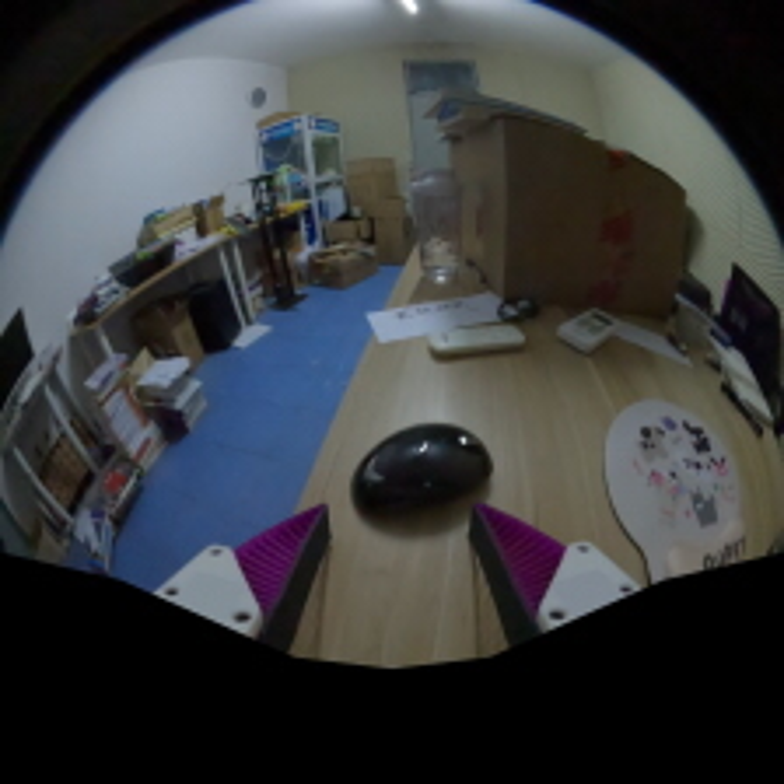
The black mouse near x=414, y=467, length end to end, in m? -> 0.099 m.
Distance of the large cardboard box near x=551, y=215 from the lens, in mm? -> 350 mm.
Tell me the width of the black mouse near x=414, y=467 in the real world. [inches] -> 2.2 in.
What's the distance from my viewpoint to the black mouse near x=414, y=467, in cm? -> 20.2 cm.
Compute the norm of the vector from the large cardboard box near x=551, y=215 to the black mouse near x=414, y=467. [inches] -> 16.0 in.
